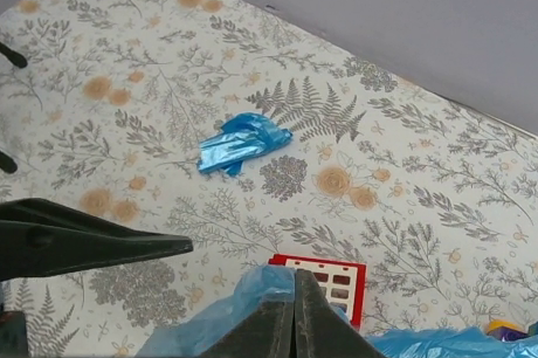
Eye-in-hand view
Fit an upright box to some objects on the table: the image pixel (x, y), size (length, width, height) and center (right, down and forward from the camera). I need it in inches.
crumpled blue plastic: [246, 136], [4.5, 1.9, 1.4], [-1.3, -1.7, 22.3] in

